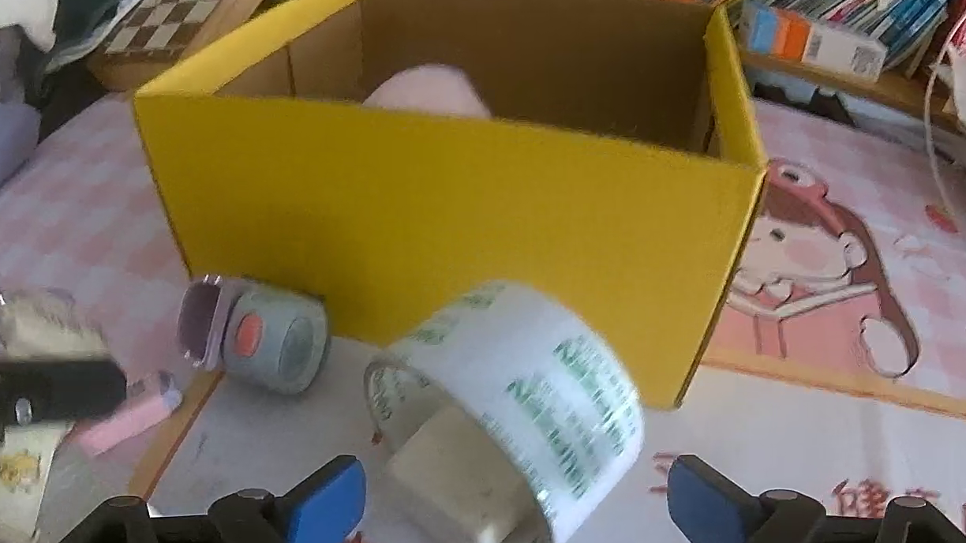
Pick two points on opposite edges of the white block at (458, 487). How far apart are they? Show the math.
Physical size ~ 4.5 cm
Edges: (410, 438), (508, 537)
Size in pixels = sqrt((508 - 410)**2 + (537 - 438)**2) = 139 px
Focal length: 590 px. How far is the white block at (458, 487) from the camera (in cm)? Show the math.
Distance = focal length * physical size / size in pixels = 590 * 4.5 / 139 = 19.1 cm
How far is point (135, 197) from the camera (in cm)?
34.2
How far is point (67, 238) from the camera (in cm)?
31.1
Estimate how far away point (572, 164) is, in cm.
17.1
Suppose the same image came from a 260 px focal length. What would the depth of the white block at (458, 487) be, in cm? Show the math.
Distance = focal length * physical size / size in pixels = 260 * 4.5 / 139 = 8.4 cm
